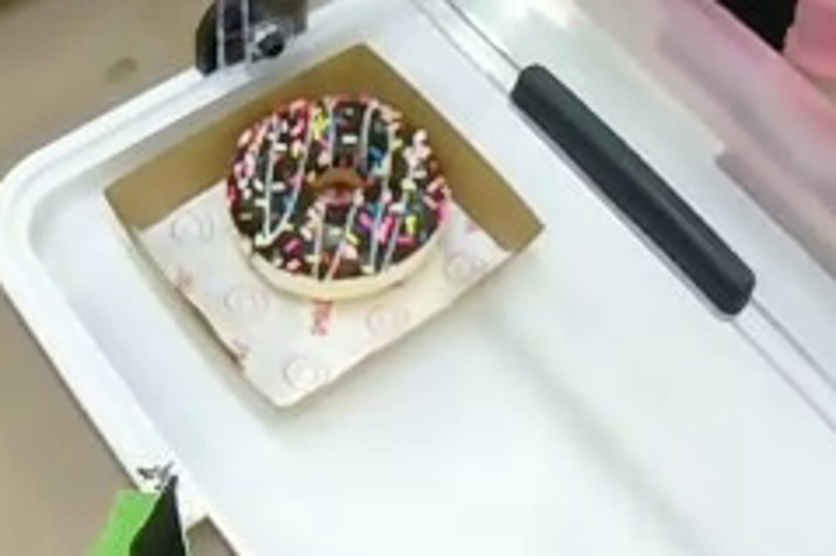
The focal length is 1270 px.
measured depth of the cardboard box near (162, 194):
53.4cm
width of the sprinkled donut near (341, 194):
8.8cm
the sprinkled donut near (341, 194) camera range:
52.5cm
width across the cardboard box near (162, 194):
14.0cm
